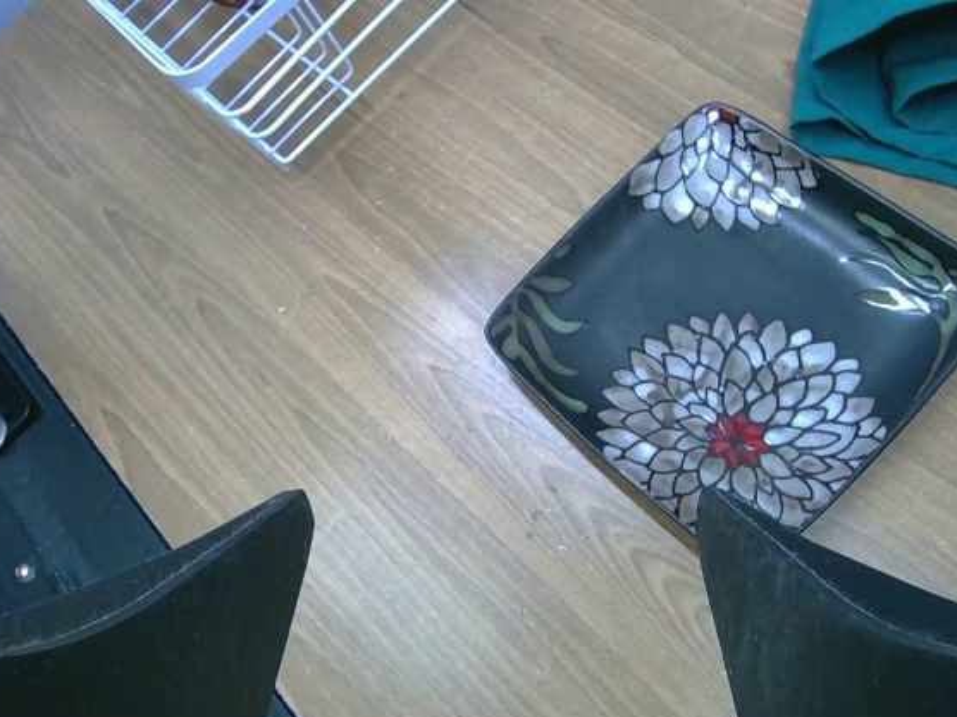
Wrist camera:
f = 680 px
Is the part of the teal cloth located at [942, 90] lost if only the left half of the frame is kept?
yes

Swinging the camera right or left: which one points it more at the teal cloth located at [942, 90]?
right

